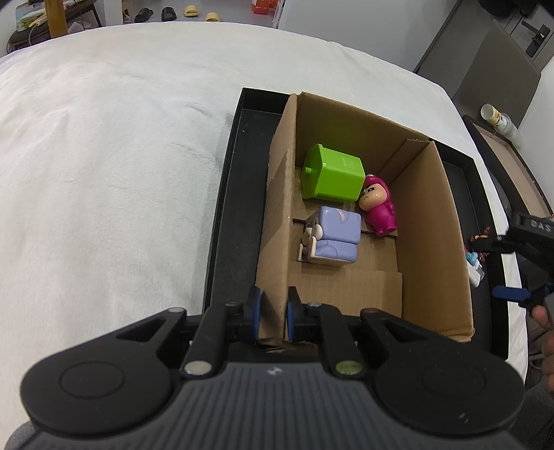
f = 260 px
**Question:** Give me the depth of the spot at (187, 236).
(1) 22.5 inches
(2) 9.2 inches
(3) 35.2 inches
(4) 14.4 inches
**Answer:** (2) 9.2 inches

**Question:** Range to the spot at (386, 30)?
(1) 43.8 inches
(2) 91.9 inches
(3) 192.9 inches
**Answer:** (1) 43.8 inches

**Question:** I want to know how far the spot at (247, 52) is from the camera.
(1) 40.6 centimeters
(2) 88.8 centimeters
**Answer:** (1) 40.6 centimeters

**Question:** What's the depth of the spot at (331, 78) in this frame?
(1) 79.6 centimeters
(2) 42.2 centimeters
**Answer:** (2) 42.2 centimeters

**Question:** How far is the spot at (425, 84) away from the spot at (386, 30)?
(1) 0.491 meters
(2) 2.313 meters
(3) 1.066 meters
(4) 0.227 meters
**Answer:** (3) 1.066 meters

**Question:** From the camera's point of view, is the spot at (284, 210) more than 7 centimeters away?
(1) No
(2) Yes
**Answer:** (2) Yes

